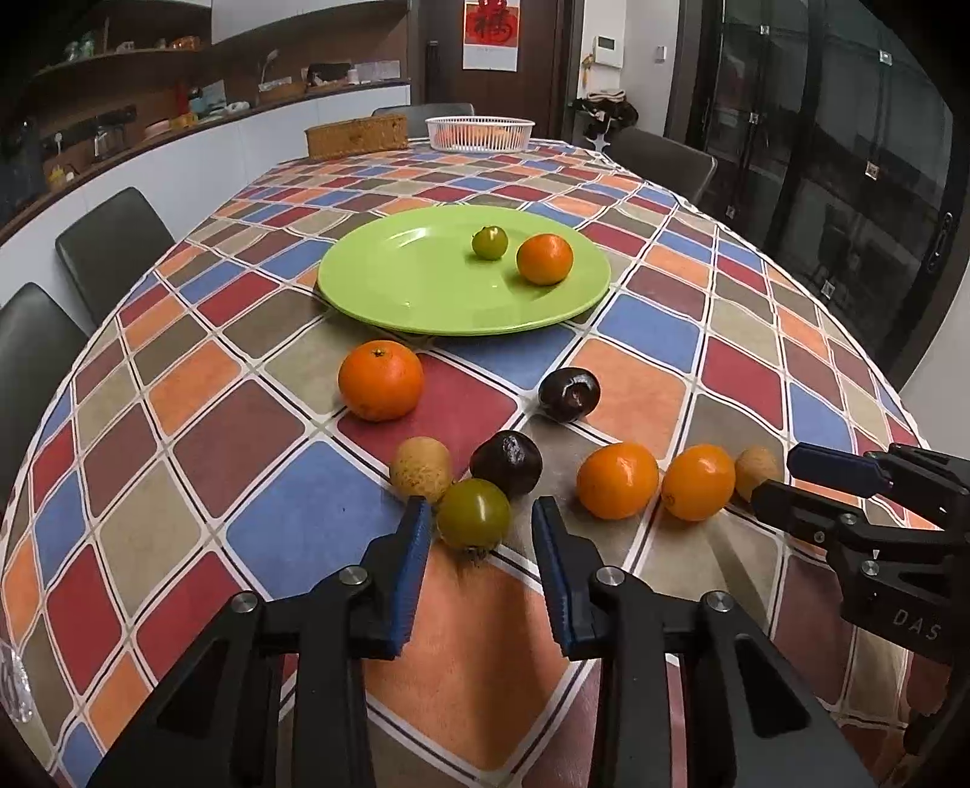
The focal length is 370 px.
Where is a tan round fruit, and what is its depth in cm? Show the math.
Pixel: (422, 460)
Opposite edges: (391, 463), (452, 474)
Size in the image = √((452 - 391)² + (474 - 463)²) = 62 px
Actual size ≈ 2.4 cm
Depth = focal length · actual size / size in the image = 370 · 2.4 / 62 = 14.3 cm
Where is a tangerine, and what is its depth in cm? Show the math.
Pixel: (379, 379)
Opposite edges: (341, 393), (421, 367)
Size in the image = √((421 - 341)² + (393 - 367)²) = 84 px
Actual size ≈ 3.9 cm
Depth = focal length · actual size / size in the image = 370 · 3.9 / 84 = 17.2 cm
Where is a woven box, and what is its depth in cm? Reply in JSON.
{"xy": [385, 132], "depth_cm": 69.5}
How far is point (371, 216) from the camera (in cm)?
36.9
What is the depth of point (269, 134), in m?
1.239
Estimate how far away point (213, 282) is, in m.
0.285
